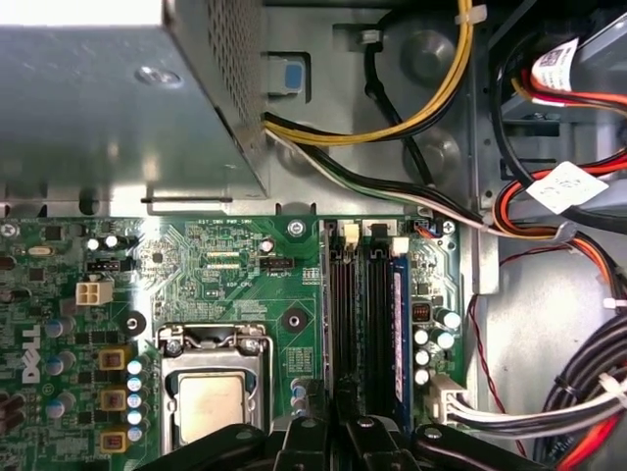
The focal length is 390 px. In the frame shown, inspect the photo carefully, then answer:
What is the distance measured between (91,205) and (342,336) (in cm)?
13.5

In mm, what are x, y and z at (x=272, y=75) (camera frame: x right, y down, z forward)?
(-20, -83, 195)

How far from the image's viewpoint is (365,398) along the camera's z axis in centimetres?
17.5

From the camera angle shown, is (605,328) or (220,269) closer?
(605,328)

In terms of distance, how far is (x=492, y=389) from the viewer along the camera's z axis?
17.7 cm

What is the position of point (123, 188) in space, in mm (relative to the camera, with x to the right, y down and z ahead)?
(-76, -21, 157)

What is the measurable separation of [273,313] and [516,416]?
0.350ft

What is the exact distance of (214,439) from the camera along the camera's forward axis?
0.293 ft

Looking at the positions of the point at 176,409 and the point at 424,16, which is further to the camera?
the point at 424,16

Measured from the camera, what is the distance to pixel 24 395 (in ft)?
0.580

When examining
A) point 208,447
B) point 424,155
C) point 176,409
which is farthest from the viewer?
point 424,155

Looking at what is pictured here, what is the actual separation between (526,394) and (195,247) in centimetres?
18.7

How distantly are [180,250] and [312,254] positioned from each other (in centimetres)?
6.1

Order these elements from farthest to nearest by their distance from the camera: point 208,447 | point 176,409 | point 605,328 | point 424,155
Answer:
point 424,155 > point 176,409 > point 605,328 > point 208,447

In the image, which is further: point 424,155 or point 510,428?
point 424,155

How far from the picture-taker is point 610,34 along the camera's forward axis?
0.119 metres

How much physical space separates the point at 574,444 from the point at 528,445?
45 millimetres

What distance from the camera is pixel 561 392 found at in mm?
143

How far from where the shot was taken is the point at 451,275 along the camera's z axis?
0.186 m

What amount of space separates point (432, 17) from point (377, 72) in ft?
0.132

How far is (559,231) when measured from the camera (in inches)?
6.11

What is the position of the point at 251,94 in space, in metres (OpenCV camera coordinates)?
(-0.019, -0.046, 0.123)

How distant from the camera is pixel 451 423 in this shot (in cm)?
16.2
